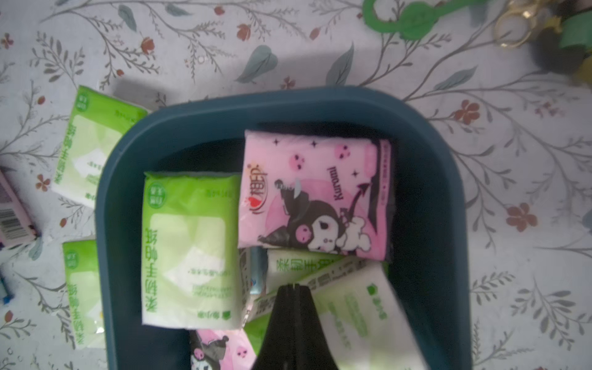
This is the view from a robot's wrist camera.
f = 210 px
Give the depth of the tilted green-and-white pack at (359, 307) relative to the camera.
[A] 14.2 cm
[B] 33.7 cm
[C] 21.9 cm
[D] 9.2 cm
D
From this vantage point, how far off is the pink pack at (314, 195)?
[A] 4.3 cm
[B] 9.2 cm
B
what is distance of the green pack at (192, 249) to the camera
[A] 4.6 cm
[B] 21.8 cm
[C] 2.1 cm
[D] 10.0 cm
D
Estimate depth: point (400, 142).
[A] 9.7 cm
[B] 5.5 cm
A
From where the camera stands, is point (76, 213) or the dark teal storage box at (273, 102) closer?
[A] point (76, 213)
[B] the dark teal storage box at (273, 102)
B
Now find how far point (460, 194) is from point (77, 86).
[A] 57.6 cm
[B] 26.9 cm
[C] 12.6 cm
B
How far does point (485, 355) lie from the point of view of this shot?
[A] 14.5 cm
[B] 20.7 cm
A
